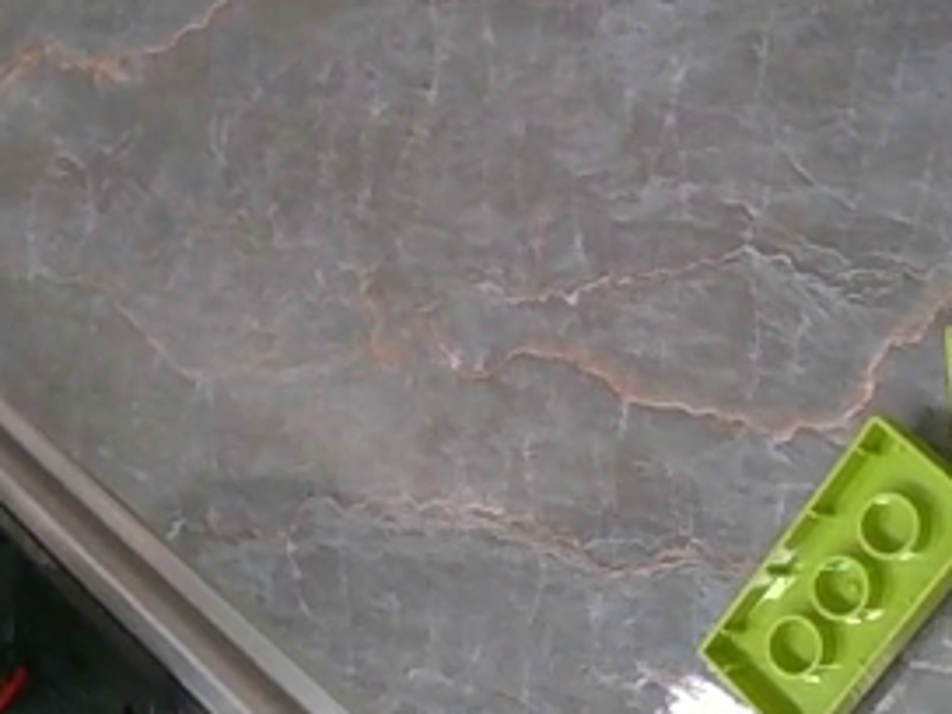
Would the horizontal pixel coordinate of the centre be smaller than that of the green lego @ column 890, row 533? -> yes
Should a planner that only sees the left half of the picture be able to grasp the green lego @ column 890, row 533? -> no
